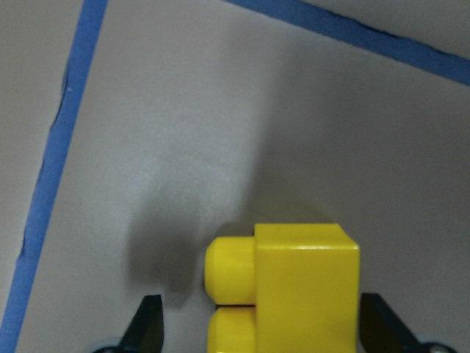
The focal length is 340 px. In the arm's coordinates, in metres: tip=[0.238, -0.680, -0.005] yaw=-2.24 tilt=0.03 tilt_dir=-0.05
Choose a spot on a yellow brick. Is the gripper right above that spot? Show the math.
Yellow brick: at (305, 287)
Going straight down, the gripper lands at: (263, 300)
Error right in the picture ≈ 0.014 m
Error up in the picture ≈ 0.021 m
Picture right, in the arm's axes = (cos(yaw), sin(yaw)) = (cos(-2.24), sin(-2.24)) = (-0.620, -0.784)
Picture up, in the arm's axes = (-sin(yaw), cos(yaw)) = (0.784, -0.620)
Move = error right · picture right + error up · picture up = 0.014 · (-0.620, -0.784) + 0.021 · (0.784, -0.620) = (0.008, -0.024) m
New position = tip + move = (0.238, -0.680) + (0.008, -0.024) = (0.246, -0.704) m
Length of the move = √(0.008² + (-0.024)²) = 0.025 m
Lined up (within 0.02 m)? 0.025 ≥ 0.02, so no
